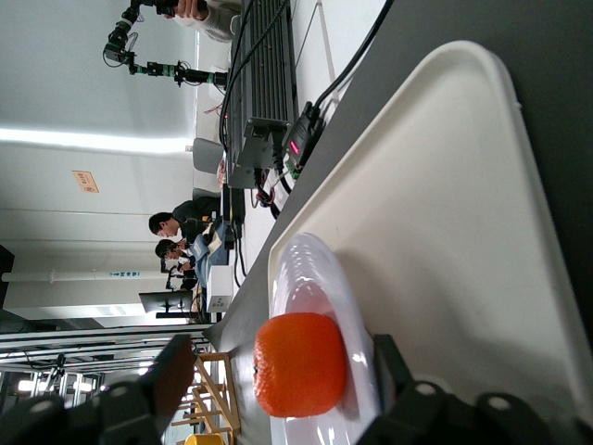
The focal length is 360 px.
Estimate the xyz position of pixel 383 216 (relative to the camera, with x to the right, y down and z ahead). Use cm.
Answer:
(4.9, -0.4, 21.0)

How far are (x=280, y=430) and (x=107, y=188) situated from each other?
3774 mm

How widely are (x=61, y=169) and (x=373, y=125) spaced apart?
12.260 ft

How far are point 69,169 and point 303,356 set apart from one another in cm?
369.9

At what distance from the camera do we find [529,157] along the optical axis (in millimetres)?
120

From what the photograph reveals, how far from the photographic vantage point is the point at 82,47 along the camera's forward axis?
2.293 m

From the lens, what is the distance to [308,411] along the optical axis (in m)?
0.213

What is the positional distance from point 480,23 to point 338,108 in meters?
0.150

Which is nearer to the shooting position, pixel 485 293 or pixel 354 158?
pixel 485 293

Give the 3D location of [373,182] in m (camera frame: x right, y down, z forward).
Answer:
(0.046, -0.026, 0.223)

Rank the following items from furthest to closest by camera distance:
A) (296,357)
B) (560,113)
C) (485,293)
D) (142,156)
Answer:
1. (142,156)
2. (296,357)
3. (485,293)
4. (560,113)

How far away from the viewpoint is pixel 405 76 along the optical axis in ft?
0.657

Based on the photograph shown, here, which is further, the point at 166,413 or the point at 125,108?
the point at 125,108

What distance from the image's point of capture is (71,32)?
2.202 metres

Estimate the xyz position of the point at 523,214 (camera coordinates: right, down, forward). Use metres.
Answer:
(0.076, -0.003, 0.121)

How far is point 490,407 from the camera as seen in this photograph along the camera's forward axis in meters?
0.098

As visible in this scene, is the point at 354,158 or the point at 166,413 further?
the point at 354,158

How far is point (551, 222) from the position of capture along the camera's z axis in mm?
114

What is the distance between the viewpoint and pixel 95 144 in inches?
117.95

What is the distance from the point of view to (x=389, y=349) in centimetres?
13.7

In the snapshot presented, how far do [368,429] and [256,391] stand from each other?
15.2 centimetres

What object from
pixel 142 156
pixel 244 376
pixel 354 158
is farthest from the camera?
pixel 142 156

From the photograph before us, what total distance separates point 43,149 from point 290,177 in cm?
337.5
